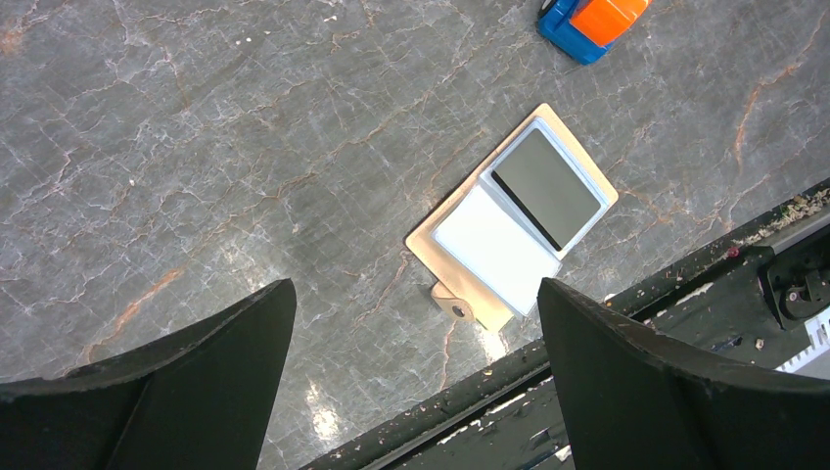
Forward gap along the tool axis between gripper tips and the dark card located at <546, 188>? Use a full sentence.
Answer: Depth-wise, along the approach, the dark card located at <546, 188> lies in front of the fingers by 159 millimeters.
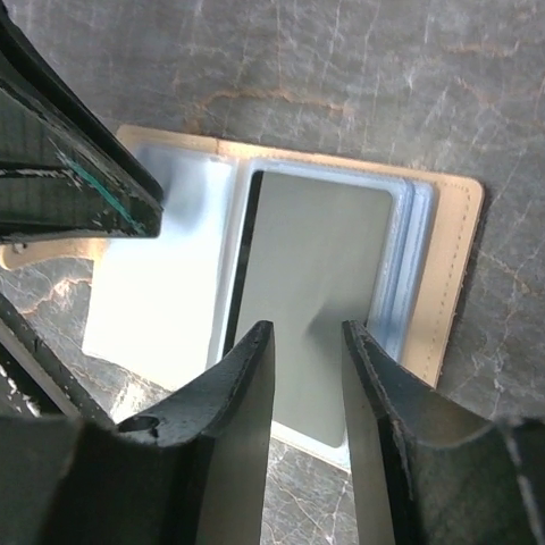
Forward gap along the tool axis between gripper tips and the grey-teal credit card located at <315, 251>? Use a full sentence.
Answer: Depth-wise, along the approach, the grey-teal credit card lies in front of the fingers by 28 millimeters.
